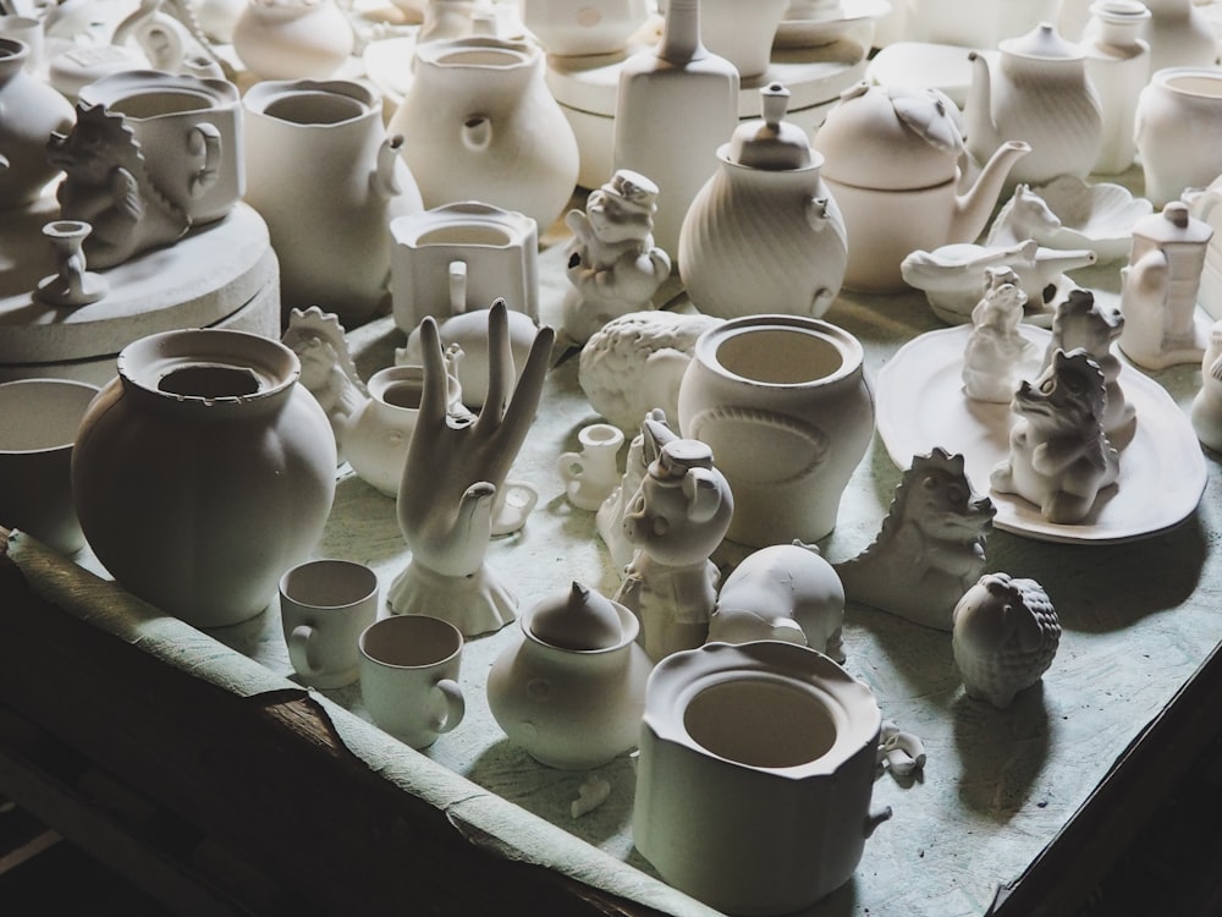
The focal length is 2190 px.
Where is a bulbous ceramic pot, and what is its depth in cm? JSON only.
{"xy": [204, 473], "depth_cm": 136.6}
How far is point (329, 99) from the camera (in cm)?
185.2
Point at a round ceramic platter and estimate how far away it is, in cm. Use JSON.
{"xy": [986, 443], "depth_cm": 169.0}
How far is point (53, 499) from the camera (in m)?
1.47
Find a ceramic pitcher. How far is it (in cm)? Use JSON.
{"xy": [328, 192], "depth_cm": 179.8}
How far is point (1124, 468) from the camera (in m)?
1.63
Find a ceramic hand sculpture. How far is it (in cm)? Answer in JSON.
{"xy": [463, 482], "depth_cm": 140.1}
